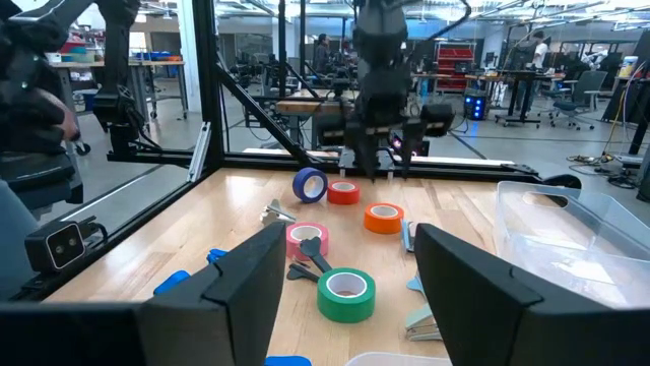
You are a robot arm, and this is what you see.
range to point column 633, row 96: 353.7 cm.
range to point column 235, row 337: 6.5 cm.
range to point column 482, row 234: 50.8 cm.
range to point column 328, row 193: 61.2 cm.
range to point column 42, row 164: 144.6 cm.
